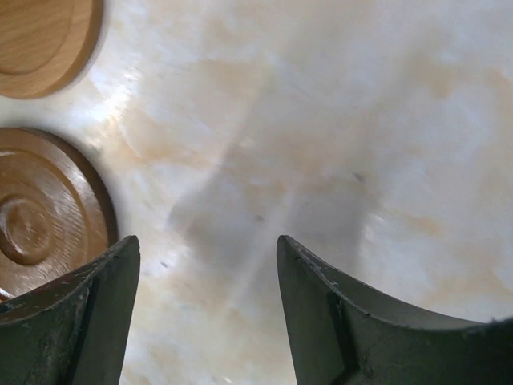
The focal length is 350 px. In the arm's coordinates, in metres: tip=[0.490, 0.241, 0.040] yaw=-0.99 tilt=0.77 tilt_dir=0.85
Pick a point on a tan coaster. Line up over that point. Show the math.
Tan coaster: pixel (22, 42)
Where the gripper would land: (217, 233)
Error right in the picture: about -0.097 m
Error up in the picture: about 0.091 m
Picture right, in the arm's axes = (cos(yaw), sin(yaw)) = (cos(-0.99), sin(-0.99)) = (0.549, -0.836)
Picture up, in the arm's axes = (-sin(yaw), cos(yaw)) = (0.836, 0.549)
Move = error right * picture right + error up * picture up = -0.097 * (0.549, -0.836) + 0.091 * (0.836, 0.549) = (0.023, 0.131) m
Goal = tip + move = (0.490, 0.241) + (0.023, 0.131) = (0.513, 0.372) m
Distance to move = sqrt(0.023^2 + 0.131^2) = 0.133 m
Already lined up (within 0.02 m)? 0.133 >= 0.02, so no
